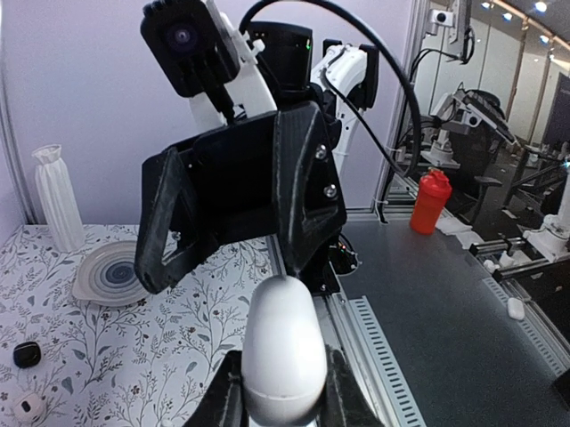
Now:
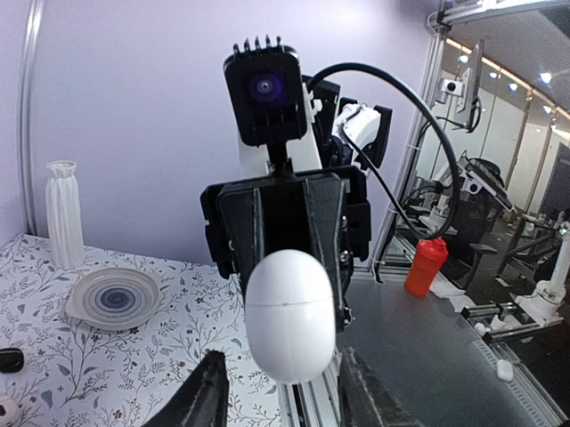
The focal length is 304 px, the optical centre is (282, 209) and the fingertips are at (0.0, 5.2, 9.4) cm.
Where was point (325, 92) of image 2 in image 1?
[297, 37]
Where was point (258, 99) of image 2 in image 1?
[179, 49]
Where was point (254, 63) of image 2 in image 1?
[163, 16]
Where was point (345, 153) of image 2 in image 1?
[326, 100]
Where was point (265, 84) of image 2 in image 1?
[182, 33]
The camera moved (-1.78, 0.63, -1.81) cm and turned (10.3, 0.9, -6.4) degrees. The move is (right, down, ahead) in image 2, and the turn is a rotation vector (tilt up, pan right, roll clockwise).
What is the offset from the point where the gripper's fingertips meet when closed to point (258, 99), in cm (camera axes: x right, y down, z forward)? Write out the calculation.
Match in image 1: (179, 49)
Lens distortion: too large to triangulate
Depth ≈ 13.9 cm
Right of the camera ≈ -1.1 cm
Down from the camera ≈ -5.3 cm
From the fingertips = (right, down, depth) - fingertips = (-1.1, -5.3, 13.9) - (0.0, 5.2, 9.4) = (-1.1, -10.5, 4.5) cm
Is that point where the fingertips would close? no
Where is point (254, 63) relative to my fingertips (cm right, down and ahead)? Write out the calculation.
Match in image 1: (163, 16)
Lens distortion: too large to triangulate
Depth ≈ 12.6 cm
Right of the camera ≈ -1.3 cm
Down from the camera ≈ -6.6 cm
From the fingertips = (right, down, depth) - fingertips = (-1.3, -6.6, 12.6) - (0.0, 5.2, 9.4) = (-1.3, -11.8, 3.2) cm
Is that point where the fingertips would close? no
